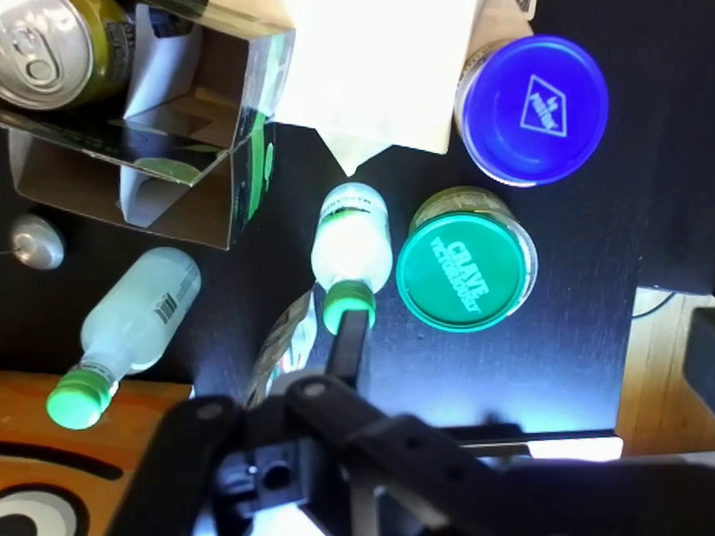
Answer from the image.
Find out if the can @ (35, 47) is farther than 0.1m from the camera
yes
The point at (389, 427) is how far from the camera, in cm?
Its depth is about 9.6cm.
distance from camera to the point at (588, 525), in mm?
About 73mm.
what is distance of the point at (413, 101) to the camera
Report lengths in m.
Roughly 0.405m from the viewpoint.
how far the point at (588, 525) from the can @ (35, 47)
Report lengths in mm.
Roughly 285mm.
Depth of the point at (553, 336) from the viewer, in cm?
It's about 49.4cm away.
